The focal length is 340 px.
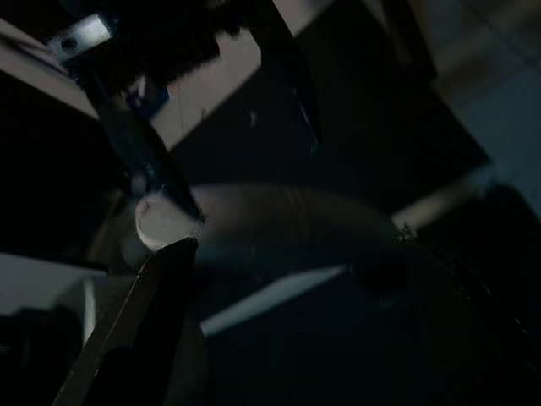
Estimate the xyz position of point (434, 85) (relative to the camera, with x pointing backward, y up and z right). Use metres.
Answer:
(-0.916, 0.304, 0.441)

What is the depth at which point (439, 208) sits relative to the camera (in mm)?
806

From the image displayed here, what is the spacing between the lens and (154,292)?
3.22 inches

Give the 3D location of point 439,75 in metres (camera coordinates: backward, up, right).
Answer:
(-0.916, 0.332, 0.455)

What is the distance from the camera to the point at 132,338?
6.7 centimetres

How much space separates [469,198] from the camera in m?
0.773

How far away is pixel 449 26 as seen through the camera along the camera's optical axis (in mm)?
953

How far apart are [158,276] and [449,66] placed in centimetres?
103.5

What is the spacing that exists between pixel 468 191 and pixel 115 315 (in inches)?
33.84

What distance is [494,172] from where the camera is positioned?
76.0 centimetres

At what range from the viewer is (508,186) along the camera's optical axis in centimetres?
73.1

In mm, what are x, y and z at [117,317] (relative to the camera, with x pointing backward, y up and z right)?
(-73, -25, -33)

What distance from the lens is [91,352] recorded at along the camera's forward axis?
0.065 meters

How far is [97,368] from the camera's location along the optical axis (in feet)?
0.204
